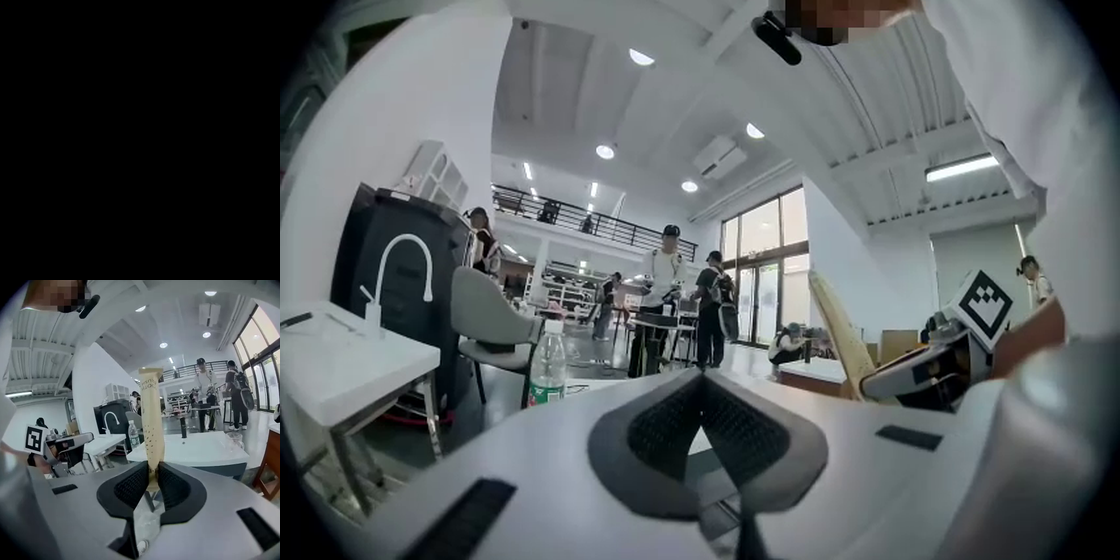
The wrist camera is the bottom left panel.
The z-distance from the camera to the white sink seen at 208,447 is 1.2 feet.
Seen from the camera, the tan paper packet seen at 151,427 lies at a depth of 0.3 feet.
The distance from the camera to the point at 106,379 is 8.4 feet.
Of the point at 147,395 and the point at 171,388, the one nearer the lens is the point at 147,395.
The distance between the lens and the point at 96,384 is 7.4 feet.
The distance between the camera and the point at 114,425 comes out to 4.6 feet.
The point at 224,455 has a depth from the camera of 0.8 feet.
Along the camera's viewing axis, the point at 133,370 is 16.5 feet out.
